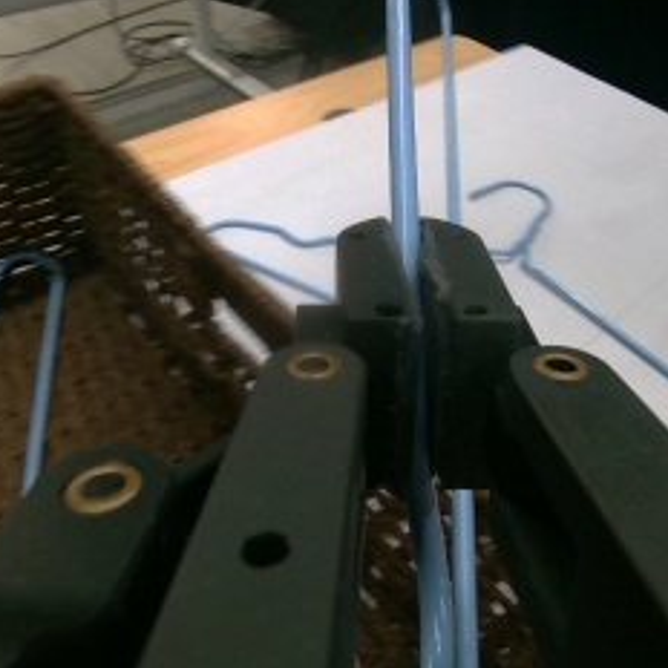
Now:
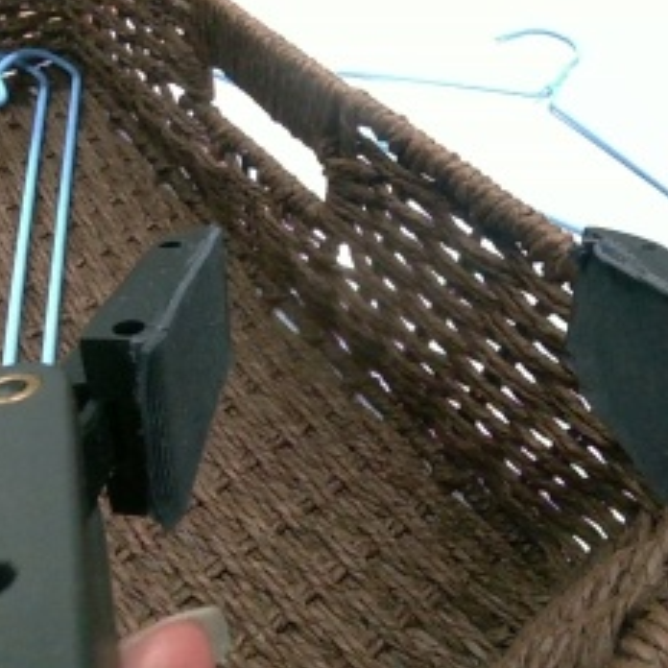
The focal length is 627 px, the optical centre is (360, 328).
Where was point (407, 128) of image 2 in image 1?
hidden
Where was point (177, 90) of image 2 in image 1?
[181, 306]
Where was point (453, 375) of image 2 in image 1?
hidden
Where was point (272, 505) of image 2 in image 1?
out of view
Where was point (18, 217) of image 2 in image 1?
[41, 413]
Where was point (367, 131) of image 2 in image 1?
hidden
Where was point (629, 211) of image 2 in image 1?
hidden
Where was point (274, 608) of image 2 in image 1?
out of view
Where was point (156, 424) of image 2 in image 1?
on the gripper
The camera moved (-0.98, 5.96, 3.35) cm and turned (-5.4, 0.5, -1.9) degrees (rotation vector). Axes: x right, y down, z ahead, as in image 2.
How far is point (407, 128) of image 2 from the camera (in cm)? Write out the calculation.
In image 1: hidden, so can't triangulate
Depth ≈ 17.8 cm
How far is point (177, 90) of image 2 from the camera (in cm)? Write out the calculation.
In image 1: (181, 306)
Lens distortion: small
Without the rotation = (181, 306) rotated by (5.4, -0.5, 1.9) degrees = (175, 240)
Shift in y = 240 − 90 = 150 px
Pixels from centre = 240 − 328 = -88 px
Depth = (focal length × move down − pixels from centre × move ahead) / shift = (627 × 5.96 − (-88) × 3.35) / 150 = (3736.92 − (-294.8)) / 150 = 4031.72 / 150 = 26.9 cm
